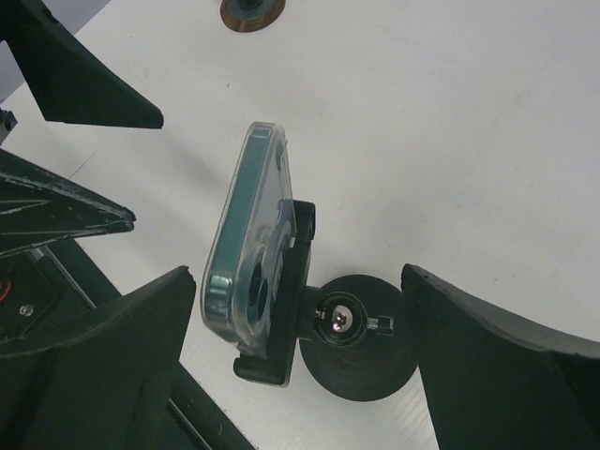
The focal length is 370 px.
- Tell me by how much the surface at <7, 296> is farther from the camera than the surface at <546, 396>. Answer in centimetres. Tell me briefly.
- Just about 36.2 cm.
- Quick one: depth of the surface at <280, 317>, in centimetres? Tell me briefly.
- The surface at <280, 317> sits about 17.2 cm away.
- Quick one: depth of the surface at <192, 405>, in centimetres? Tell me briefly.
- About 35.6 cm from the camera.
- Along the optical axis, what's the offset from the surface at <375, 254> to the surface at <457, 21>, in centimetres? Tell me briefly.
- The gap is 6.9 cm.
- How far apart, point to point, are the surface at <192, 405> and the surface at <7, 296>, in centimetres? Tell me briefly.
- 26.4 cm or so.
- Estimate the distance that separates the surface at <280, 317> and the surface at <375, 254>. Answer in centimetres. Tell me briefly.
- Straight line: 21.4 cm.
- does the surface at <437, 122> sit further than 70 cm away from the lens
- No
